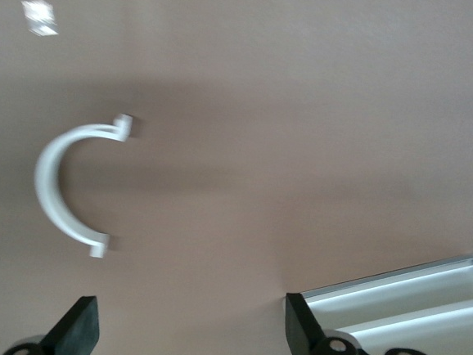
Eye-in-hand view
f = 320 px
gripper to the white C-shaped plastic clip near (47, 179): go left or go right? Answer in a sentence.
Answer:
Compared with the jaws, the white C-shaped plastic clip near (47, 179) is off to the left.
